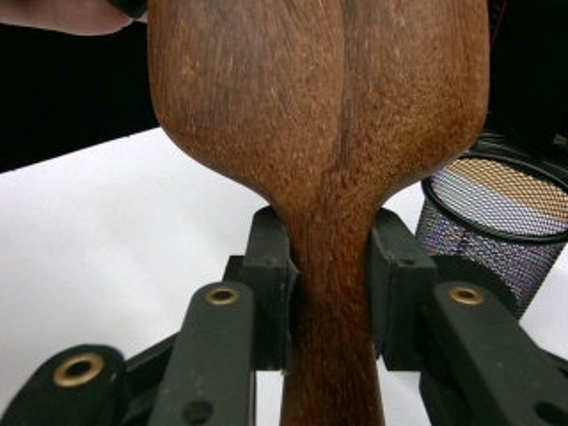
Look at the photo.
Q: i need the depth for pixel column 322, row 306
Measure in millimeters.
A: That's 82 millimeters.
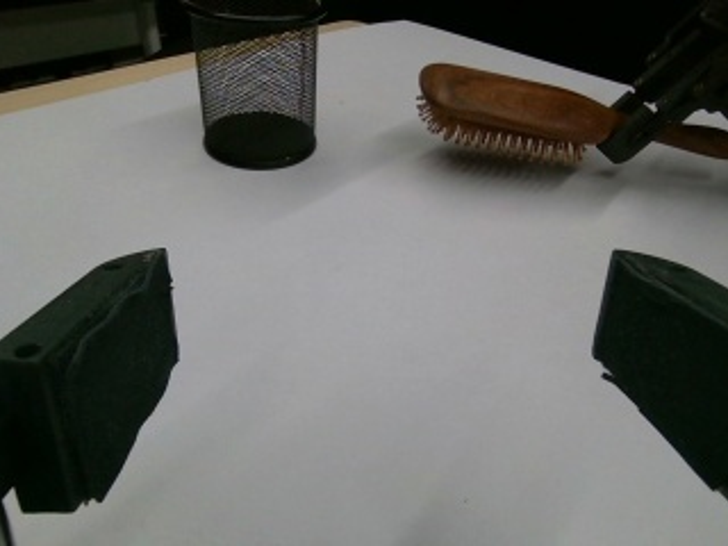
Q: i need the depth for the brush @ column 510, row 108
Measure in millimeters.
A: That's 330 millimeters.
